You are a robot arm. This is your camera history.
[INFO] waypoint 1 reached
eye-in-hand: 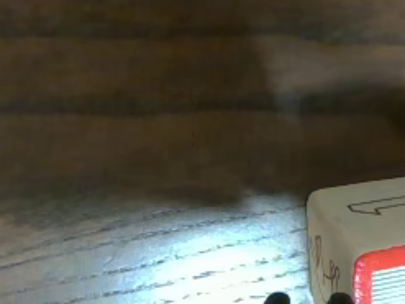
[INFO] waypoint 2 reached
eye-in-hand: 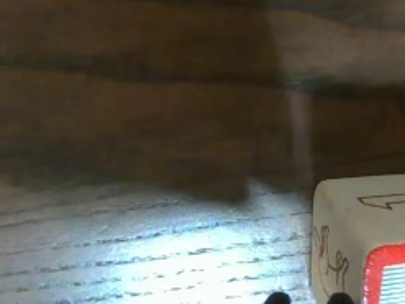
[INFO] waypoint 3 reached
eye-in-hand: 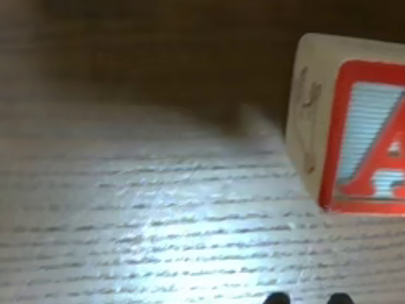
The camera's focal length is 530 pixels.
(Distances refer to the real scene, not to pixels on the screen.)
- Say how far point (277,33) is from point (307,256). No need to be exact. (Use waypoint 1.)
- 2 in
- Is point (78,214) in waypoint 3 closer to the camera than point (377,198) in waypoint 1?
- No
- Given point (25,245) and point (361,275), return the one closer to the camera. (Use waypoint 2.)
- Point (361,275)
